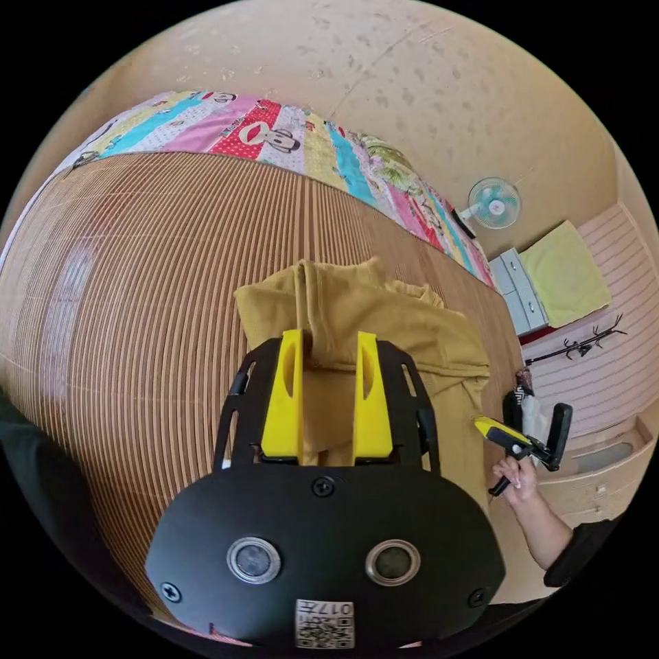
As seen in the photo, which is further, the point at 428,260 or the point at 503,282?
the point at 503,282

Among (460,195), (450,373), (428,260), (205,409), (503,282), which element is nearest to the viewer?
(205,409)

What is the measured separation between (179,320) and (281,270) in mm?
110

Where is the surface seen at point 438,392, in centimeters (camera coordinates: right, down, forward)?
(16.8, 9.0, 27.3)

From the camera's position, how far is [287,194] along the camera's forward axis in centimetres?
25.2

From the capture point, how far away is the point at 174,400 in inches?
4.63

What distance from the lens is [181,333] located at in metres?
0.14

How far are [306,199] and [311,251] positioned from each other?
0.393ft

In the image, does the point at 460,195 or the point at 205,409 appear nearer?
the point at 205,409

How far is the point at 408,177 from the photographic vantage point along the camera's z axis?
578mm

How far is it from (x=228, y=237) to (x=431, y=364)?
1.038ft

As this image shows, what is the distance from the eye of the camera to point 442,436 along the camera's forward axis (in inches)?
9.82

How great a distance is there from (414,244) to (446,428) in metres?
0.41

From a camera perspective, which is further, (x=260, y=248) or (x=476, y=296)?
(x=476, y=296)

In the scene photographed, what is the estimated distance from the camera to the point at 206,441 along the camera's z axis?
0.394 feet

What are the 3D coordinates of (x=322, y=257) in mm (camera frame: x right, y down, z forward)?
(-15, -104, 242)

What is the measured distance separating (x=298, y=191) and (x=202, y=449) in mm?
365

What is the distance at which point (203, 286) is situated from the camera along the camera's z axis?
0.15 metres

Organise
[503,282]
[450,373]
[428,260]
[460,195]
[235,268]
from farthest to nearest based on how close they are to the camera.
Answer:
[503,282] → [460,195] → [428,260] → [450,373] → [235,268]

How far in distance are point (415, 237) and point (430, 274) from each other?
0.415 feet

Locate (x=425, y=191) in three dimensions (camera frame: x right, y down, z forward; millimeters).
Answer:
(483, -759, 771)

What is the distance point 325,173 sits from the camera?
13.20 inches

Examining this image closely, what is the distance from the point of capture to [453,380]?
29.2 centimetres
